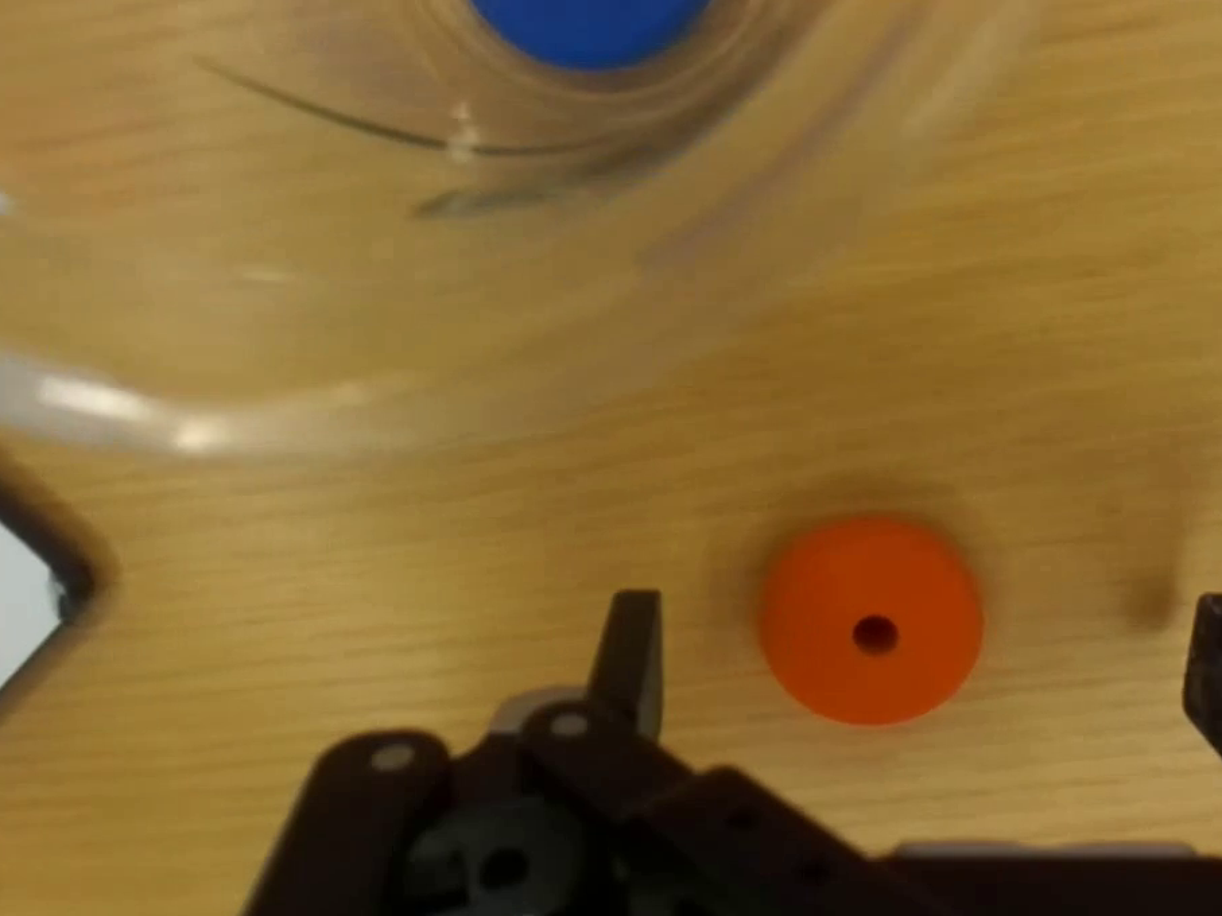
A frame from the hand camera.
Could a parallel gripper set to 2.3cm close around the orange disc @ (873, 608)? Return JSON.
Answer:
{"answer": false}
